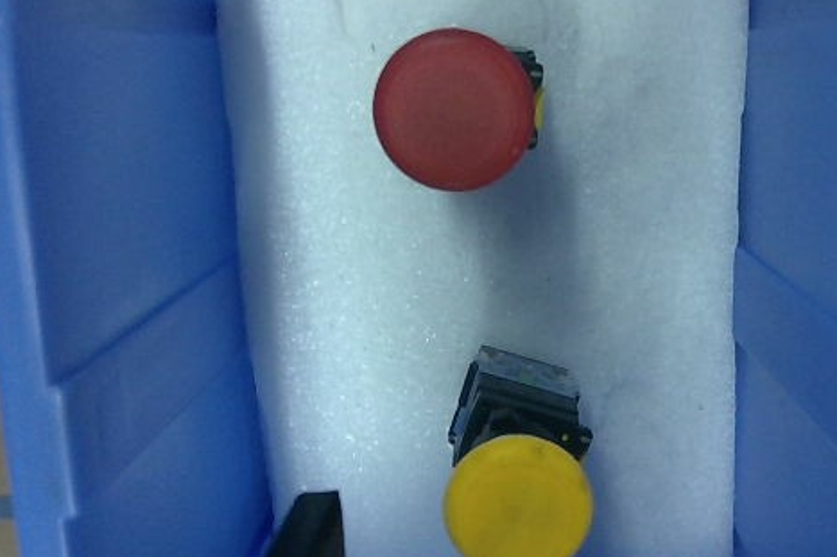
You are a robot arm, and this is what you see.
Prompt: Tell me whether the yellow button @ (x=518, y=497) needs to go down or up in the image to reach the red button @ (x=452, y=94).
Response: up

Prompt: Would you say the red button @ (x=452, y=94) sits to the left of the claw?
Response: yep

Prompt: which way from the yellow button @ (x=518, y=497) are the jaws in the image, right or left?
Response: right

